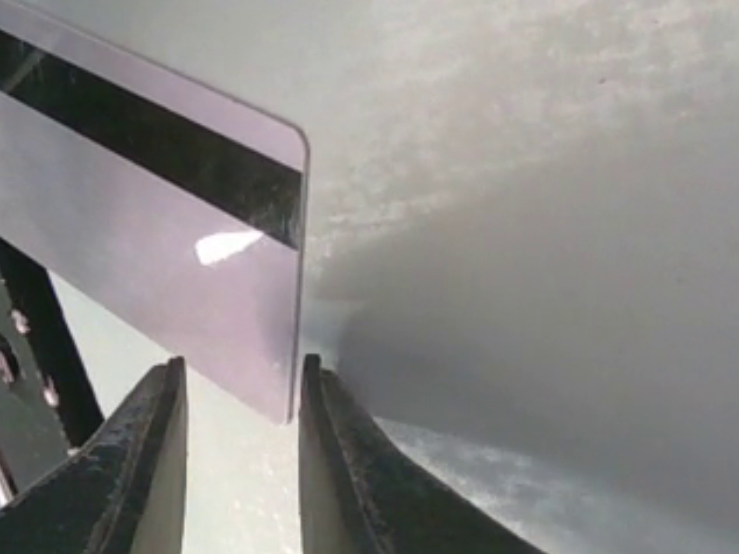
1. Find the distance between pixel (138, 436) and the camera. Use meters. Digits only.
0.107
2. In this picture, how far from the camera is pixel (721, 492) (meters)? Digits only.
0.116
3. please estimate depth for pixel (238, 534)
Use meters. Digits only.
0.189
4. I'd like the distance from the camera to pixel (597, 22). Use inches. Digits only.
4.0
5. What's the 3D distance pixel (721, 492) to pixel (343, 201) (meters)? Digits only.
0.057
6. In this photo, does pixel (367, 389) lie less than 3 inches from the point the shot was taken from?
No
